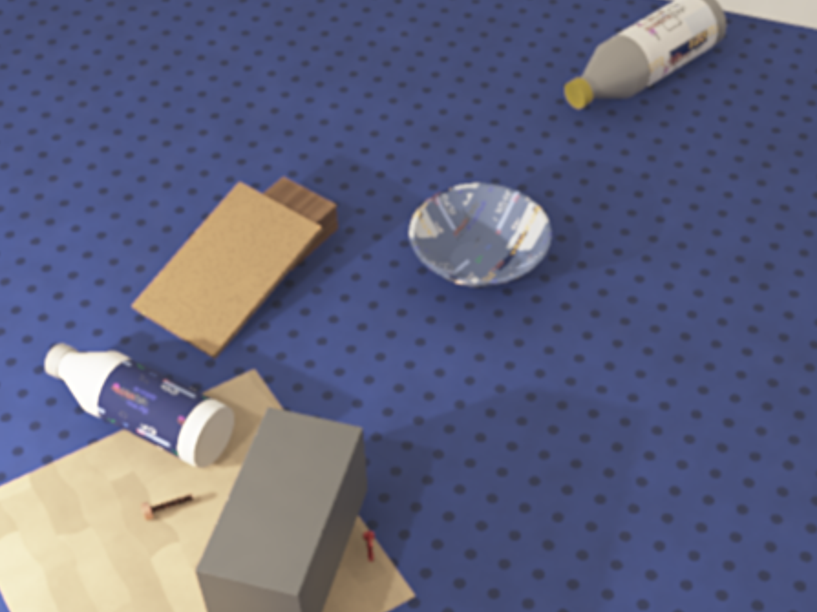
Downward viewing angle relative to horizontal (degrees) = 48°
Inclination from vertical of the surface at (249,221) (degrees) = 76°
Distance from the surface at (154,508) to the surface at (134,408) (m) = 0.088 m
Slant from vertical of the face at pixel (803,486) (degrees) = 90°
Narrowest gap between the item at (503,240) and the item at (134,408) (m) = 0.237 m
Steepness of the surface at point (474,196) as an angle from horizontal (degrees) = 51°
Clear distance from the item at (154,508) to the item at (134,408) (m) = 0.023 m
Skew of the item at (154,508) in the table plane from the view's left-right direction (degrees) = 21°
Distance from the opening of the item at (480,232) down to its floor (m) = 0.040 m
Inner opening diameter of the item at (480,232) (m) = 0.128 m
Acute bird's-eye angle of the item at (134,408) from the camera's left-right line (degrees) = 31°
